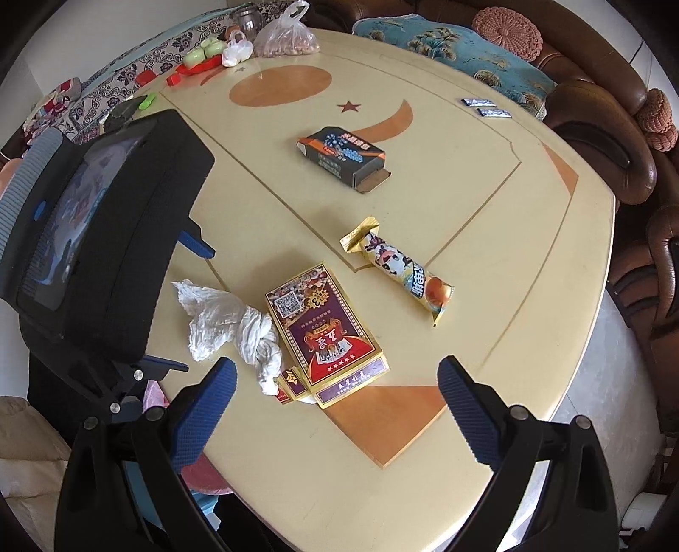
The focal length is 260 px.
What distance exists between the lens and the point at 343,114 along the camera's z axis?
12.63 inches

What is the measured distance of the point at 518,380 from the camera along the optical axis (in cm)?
19.0

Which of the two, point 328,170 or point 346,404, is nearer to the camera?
point 346,404

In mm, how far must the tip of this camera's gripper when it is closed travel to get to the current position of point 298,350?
65

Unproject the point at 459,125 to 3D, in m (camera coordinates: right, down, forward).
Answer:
(0.190, -0.250, 0.314)

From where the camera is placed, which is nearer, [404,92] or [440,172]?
[440,172]

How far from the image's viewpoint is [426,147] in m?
0.292

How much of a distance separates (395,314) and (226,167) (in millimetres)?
270

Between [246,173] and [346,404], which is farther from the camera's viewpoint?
[246,173]

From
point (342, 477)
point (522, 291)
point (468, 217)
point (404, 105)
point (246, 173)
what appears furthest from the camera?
point (404, 105)

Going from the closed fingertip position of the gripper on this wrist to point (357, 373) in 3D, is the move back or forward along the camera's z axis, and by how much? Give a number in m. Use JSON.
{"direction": "forward", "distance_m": 0.050}

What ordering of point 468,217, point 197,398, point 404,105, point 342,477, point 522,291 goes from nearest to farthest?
point 197,398 < point 342,477 < point 522,291 < point 468,217 < point 404,105

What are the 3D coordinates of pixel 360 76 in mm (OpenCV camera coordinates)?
(46, -397, 374)

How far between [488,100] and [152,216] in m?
0.560

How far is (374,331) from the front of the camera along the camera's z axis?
0.213 m

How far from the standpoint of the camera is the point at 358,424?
18.7 cm

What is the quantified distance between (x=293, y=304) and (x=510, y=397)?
0.696 feet

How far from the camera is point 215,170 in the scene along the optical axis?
289 mm

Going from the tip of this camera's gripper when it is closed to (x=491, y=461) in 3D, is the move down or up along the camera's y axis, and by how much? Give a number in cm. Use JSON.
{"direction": "down", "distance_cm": 2.0}

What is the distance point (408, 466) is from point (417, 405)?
0.180ft

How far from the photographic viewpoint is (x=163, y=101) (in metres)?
0.411

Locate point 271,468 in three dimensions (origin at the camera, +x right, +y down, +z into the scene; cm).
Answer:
(-5.4, 15.0, 17.4)

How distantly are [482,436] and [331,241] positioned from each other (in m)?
0.206

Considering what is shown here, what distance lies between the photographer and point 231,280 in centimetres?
23.3

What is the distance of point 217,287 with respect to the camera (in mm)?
231

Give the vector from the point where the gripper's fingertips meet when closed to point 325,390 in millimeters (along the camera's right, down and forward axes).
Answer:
(-9, 37, 46)

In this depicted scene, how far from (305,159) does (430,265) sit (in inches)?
7.45
